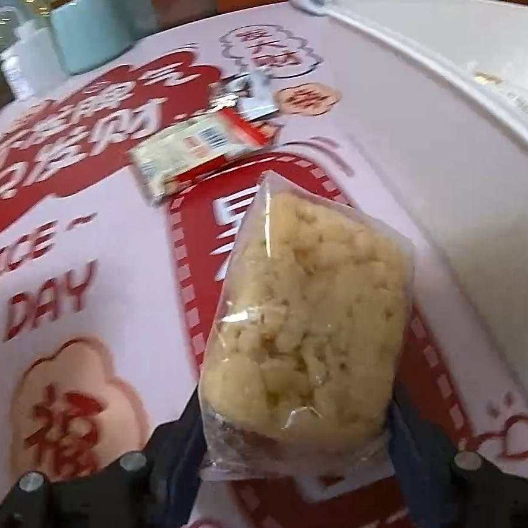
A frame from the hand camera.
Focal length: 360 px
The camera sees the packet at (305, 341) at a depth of ten centimetres.
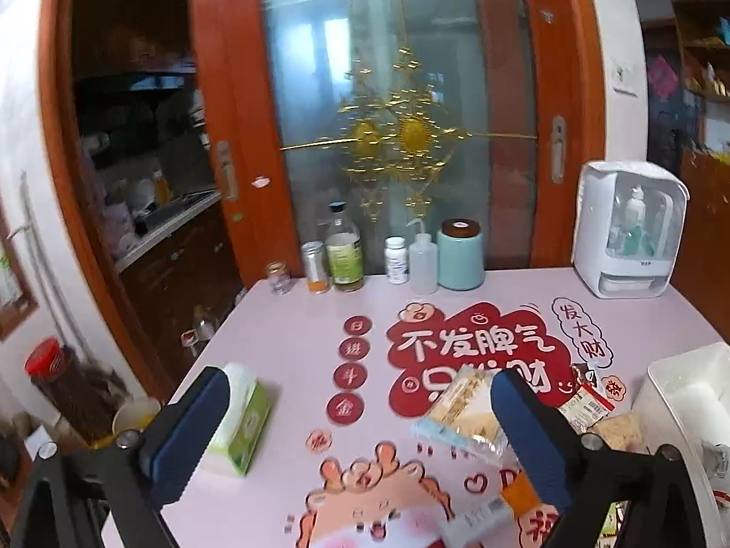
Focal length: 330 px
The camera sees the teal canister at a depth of sixty-five centimetres.
